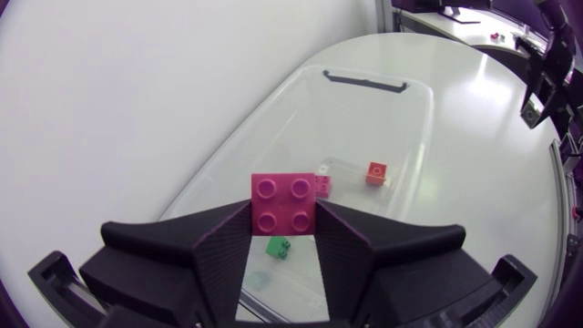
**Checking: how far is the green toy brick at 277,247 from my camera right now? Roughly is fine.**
Approximately 27 cm.

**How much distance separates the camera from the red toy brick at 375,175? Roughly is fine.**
Approximately 31 cm.

